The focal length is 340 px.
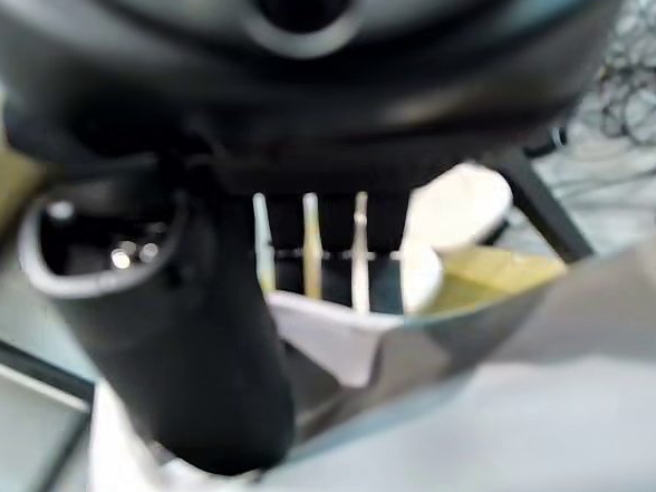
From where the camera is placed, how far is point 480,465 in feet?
0.200

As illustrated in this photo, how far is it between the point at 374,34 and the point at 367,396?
0.079 meters

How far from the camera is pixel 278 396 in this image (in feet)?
0.258

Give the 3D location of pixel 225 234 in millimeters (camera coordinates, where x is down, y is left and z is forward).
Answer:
(-2, 19, 62)

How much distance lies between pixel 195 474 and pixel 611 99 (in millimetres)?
908

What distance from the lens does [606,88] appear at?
0.709 m

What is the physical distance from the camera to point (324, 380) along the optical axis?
0.314 ft

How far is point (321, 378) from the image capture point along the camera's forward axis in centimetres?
9.6

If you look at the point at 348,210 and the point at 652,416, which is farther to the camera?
the point at 348,210

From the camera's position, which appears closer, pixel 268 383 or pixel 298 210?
pixel 268 383

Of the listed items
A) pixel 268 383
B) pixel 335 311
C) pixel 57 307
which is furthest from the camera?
pixel 335 311

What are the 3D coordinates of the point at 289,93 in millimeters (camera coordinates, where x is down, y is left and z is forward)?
(-21, 5, 47)

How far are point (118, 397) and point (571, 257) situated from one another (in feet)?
1.607

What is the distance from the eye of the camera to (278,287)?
11.9cm

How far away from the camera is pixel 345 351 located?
0.310 ft

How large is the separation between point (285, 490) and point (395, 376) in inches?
1.43

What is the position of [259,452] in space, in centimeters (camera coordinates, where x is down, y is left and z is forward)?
(5.1, 1.7, 8.0)

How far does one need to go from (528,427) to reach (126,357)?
7.6 cm

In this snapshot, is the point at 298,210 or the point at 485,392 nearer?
the point at 485,392

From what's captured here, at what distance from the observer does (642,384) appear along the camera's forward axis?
0.060 meters

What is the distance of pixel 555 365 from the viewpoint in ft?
0.227

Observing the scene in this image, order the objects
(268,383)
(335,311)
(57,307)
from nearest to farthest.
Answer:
1. (57,307)
2. (268,383)
3. (335,311)

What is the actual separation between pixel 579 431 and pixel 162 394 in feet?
0.258
